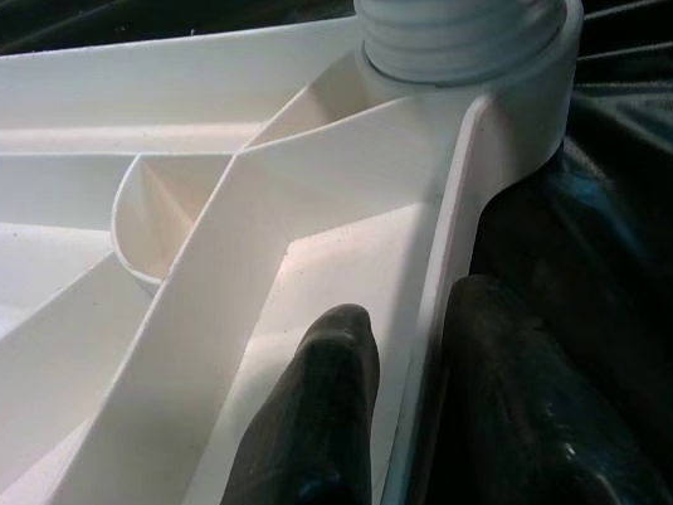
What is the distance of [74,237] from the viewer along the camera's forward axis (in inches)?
8.11

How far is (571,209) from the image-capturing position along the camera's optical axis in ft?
0.429

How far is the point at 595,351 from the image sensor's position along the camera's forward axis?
0.107 meters

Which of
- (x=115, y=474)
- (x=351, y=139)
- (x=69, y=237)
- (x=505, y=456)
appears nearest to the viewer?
(x=505, y=456)

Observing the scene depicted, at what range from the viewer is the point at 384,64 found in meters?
0.139

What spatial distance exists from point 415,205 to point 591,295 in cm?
5.6

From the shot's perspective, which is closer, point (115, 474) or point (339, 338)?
point (339, 338)

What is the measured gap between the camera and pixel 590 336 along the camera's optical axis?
0.359 ft

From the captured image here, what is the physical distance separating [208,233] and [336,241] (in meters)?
0.040

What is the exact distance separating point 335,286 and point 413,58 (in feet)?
0.210

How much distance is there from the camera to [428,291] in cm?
9.3

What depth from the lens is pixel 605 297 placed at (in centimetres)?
11.4

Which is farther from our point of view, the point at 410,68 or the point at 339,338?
the point at 410,68

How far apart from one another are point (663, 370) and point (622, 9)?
0.124 metres

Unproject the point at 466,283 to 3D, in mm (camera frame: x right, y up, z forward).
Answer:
(24, -6, 92)

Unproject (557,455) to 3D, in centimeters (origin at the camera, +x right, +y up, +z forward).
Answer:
(2.4, -2.2, 5.5)

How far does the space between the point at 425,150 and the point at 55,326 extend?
11.2 centimetres

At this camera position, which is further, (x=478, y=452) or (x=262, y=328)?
(x=262, y=328)

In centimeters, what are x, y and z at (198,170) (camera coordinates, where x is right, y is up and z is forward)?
(-4.2, 2.5, 15.8)

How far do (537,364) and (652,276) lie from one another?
0.067 meters

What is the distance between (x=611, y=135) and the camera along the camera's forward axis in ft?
0.458

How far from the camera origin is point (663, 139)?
0.132 meters

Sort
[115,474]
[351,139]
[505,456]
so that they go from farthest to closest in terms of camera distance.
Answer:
[351,139] → [115,474] → [505,456]
